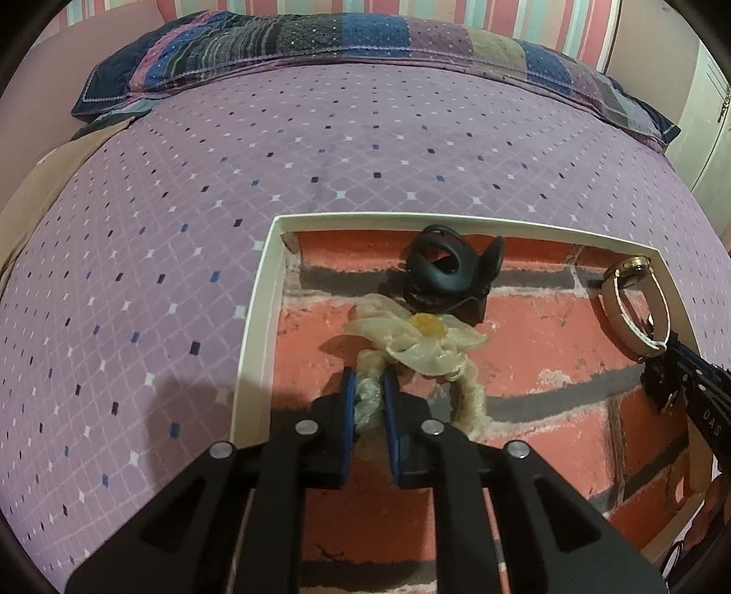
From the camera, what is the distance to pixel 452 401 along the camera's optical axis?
12.8 centimetres

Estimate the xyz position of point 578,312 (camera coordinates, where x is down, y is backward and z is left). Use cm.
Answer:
(0.9, -15.5, -14.7)

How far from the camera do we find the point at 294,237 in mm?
156

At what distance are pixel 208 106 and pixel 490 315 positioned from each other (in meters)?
0.543

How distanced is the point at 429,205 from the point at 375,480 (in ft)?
0.599

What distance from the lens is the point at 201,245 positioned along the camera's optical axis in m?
0.182

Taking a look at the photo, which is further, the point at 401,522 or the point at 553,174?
the point at 553,174

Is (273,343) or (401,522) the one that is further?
(273,343)

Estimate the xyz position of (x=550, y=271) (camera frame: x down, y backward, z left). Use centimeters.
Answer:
(-2.0, -17.1, -13.3)

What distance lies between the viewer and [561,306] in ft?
0.514

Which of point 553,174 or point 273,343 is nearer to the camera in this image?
point 273,343

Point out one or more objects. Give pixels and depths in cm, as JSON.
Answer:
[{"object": "white-rimmed tray", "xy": [256, 310], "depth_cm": 11.9}, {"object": "flower", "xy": [412, 348], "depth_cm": 10.9}]

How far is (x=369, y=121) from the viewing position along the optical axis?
28.2 cm

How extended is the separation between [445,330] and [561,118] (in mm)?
622

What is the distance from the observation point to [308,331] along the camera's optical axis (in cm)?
14.5

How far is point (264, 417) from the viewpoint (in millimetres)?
115

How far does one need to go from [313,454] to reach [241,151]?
0.988 ft

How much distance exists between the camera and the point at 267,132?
0.908 feet
